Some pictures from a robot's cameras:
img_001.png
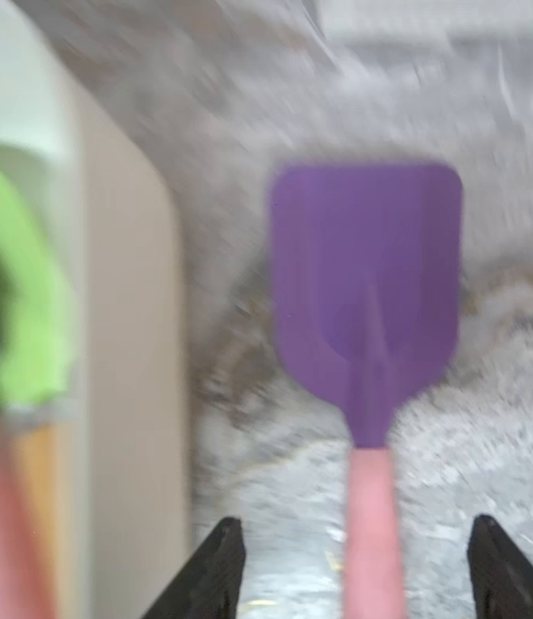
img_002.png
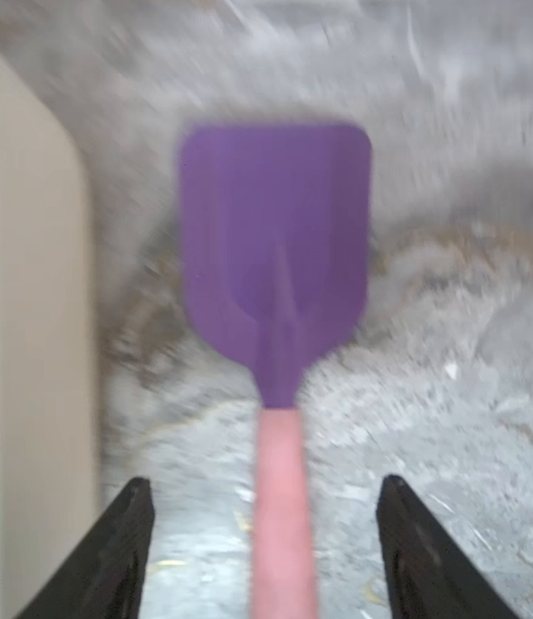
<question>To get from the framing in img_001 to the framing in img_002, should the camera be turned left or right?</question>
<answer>Right</answer>
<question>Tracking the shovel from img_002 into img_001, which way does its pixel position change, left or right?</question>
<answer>Right</answer>
